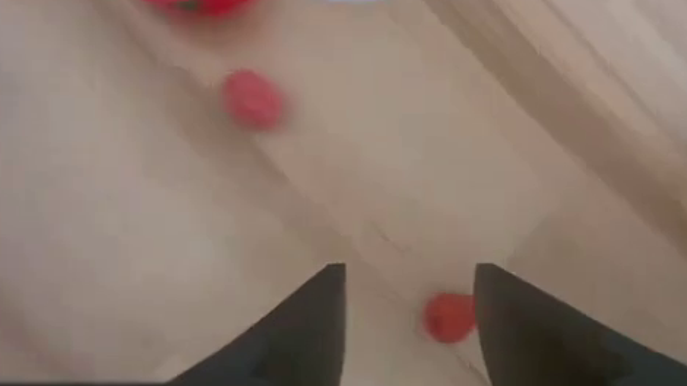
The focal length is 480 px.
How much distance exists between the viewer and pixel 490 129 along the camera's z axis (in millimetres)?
239

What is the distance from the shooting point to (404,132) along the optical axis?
9.27 inches

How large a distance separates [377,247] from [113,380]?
0.136 meters

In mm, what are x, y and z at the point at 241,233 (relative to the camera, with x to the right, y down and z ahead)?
(-47, 19, 228)

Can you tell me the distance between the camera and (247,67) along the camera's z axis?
0.231 metres

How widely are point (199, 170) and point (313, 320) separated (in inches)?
6.59

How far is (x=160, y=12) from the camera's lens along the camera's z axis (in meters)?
0.230

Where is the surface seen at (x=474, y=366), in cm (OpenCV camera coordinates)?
(6.6, 8.7, 23.2)

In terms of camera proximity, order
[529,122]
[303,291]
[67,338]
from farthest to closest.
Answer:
1. [529,122]
2. [67,338]
3. [303,291]

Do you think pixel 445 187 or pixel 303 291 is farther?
pixel 445 187

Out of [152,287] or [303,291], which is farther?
[152,287]

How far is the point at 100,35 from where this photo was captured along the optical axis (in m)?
0.227

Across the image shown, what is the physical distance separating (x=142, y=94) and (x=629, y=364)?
0.734 ft

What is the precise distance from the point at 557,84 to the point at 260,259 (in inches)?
6.93

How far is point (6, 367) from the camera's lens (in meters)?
0.218

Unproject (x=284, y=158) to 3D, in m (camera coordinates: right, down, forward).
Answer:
(-0.028, -0.016, 0.231)

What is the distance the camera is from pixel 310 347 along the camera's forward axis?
0.222ft

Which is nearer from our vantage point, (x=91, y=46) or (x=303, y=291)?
(x=303, y=291)

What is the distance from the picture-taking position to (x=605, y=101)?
244mm

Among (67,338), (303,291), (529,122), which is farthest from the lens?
(529,122)

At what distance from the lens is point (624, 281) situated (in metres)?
0.240

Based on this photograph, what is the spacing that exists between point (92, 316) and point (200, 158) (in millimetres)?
86

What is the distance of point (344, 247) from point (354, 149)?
4.8 cm
